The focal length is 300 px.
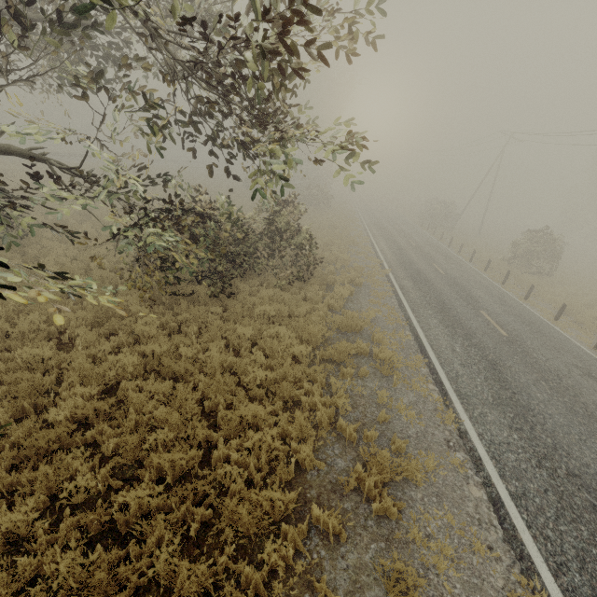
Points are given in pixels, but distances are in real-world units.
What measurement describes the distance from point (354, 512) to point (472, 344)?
7.94 metres

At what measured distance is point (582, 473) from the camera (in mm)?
6168

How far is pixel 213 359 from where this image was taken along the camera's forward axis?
23.8 ft

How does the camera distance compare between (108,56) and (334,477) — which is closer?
(334,477)

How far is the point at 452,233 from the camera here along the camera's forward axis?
114 feet

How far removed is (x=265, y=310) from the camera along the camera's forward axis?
9.89 metres

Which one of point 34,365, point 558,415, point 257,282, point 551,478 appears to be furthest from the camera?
point 257,282

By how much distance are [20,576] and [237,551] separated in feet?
8.53

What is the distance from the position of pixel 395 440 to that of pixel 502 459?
2283 mm

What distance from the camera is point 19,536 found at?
403 centimetres

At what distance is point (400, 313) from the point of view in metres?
12.4

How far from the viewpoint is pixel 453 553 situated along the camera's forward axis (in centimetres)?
451

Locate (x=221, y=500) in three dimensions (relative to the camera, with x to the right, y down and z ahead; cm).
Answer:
(-114, 300, 443)

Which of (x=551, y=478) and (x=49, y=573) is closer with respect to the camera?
(x=49, y=573)

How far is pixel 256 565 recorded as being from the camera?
4.19 meters

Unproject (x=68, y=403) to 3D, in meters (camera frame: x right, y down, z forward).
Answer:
(-4.28, 1.95, 5.56)

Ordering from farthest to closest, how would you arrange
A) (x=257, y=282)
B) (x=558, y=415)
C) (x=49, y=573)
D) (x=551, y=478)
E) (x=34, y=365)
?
(x=257, y=282)
(x=558, y=415)
(x=34, y=365)
(x=551, y=478)
(x=49, y=573)

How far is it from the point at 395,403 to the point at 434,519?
2668 millimetres

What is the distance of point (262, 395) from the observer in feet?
23.2

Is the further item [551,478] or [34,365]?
[34,365]

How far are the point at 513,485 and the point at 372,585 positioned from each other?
11.5 feet

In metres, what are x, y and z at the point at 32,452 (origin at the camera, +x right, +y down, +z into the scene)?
(-4.20, 2.43, 4.70)

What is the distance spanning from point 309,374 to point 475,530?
4412mm
